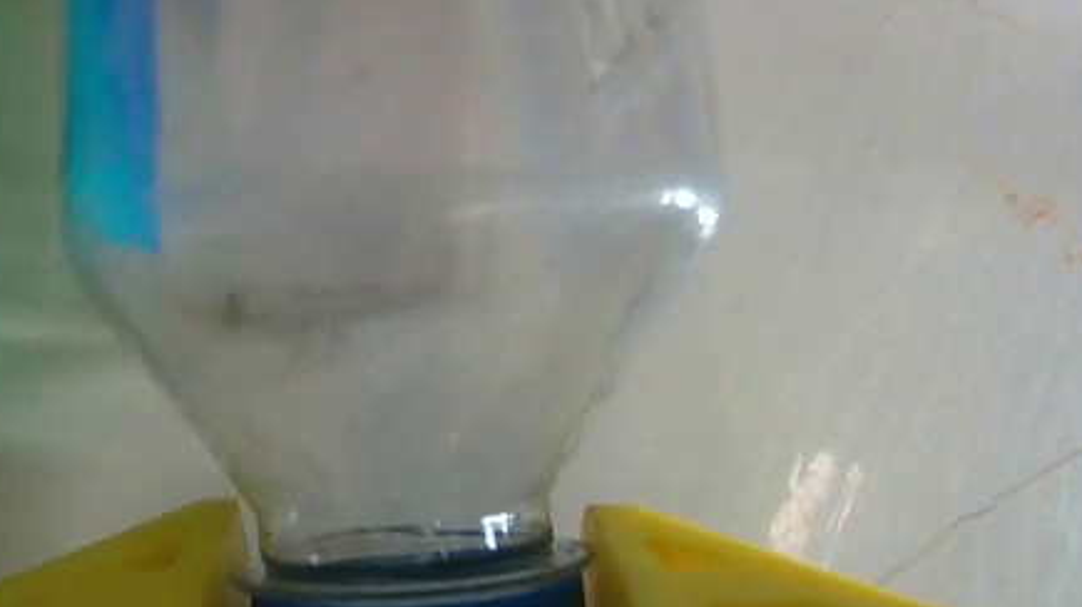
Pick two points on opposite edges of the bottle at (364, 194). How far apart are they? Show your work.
Physical span ≈ 8.3 cm
Opposite edges: (65, 194), (720, 194)
Span in pixels = 720 - 65 = 655 px
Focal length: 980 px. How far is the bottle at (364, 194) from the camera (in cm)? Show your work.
Distance = focal length * physical span / span in pixels = 980 * 8.3 / 655 = 12.4 cm
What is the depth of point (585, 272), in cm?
12.0
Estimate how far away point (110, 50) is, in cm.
12.5
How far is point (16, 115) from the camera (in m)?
0.122
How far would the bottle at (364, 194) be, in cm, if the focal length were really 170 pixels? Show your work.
Distance = focal length * physical span / span in pixels = 170 * 8.3 / 655 = 2.2 cm
